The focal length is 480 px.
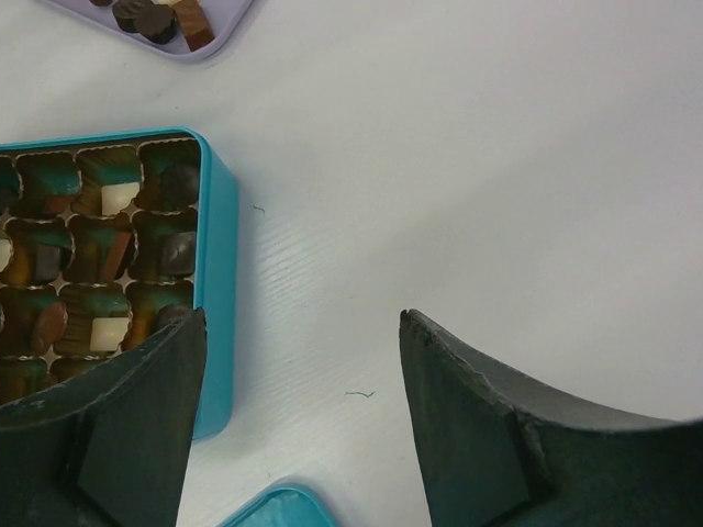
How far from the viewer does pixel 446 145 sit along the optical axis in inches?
12.54

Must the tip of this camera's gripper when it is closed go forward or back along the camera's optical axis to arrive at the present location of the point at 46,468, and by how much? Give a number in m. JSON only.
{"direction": "back", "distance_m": 0.094}

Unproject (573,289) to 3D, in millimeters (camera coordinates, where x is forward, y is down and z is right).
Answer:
(292, 15, 130)

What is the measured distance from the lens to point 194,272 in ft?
0.893

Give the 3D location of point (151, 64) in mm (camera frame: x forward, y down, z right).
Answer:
(350, -153, -154)

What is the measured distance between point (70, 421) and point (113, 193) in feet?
0.911

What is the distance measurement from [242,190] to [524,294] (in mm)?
192

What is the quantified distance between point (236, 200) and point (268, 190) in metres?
0.023

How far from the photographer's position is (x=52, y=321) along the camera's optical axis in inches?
10.65

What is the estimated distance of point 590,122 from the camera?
0.315 metres

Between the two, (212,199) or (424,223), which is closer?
(212,199)

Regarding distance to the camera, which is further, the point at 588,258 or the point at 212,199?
the point at 588,258

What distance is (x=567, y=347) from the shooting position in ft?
0.934

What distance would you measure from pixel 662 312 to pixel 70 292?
1.137 ft

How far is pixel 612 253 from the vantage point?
0.296 metres

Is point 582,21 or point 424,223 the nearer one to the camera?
point 424,223

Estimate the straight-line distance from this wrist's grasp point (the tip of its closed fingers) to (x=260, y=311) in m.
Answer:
0.159

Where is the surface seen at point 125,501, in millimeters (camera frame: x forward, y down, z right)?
(79, 42, -40)

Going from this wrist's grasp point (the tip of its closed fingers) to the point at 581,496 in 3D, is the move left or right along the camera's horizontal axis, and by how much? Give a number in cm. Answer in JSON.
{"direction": "right", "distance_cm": 4.3}

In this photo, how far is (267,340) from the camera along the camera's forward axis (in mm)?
297

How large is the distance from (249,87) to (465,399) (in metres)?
0.308

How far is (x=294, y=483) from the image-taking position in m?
0.276

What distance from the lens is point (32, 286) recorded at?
280mm

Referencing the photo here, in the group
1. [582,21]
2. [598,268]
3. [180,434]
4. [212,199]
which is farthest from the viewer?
[582,21]

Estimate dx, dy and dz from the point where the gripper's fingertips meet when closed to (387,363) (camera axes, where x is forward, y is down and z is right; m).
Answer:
(0.140, 0.043, 0.037)

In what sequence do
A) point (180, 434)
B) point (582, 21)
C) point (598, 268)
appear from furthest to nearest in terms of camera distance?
point (582, 21) → point (598, 268) → point (180, 434)

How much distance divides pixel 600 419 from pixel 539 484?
0.013m
